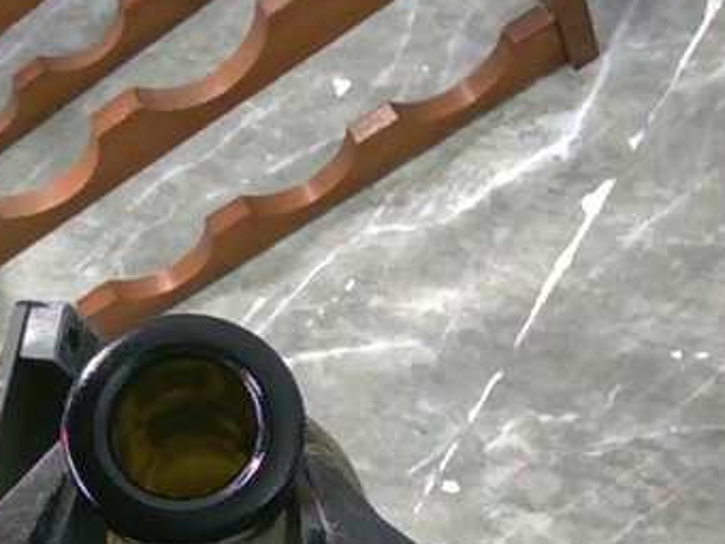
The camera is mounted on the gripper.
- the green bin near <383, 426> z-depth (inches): Can't see any green bin
- depth to pixel <372, 380> (inches): 19.6
- viewer distance to pixel <374, 146> (inches): 20.6
